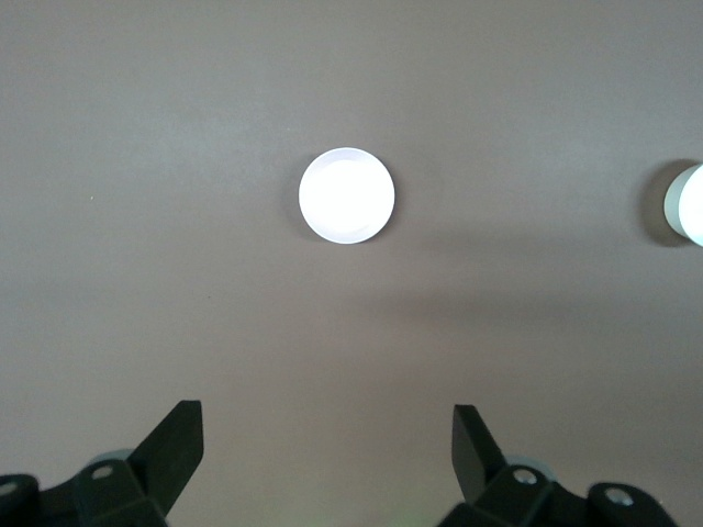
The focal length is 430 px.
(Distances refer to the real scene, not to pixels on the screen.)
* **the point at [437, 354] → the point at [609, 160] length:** 352 millimetres
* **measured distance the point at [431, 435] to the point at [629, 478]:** 314 millimetres
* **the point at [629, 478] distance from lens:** 647 millimetres
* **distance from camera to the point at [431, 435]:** 642 millimetres
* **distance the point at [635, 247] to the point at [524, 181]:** 183 millimetres
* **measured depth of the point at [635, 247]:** 586 millimetres
